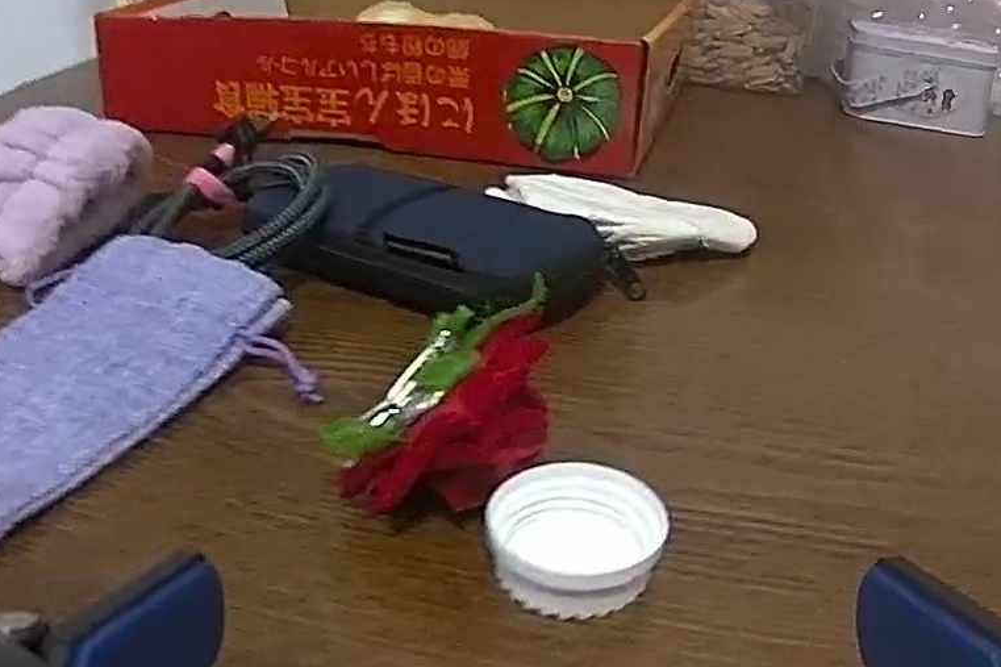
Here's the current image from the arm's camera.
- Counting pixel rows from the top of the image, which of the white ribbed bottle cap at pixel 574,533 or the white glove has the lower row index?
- The white glove
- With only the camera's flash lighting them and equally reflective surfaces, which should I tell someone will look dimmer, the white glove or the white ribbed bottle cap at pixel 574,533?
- The white glove
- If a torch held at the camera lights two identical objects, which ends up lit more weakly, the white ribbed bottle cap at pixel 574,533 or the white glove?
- The white glove
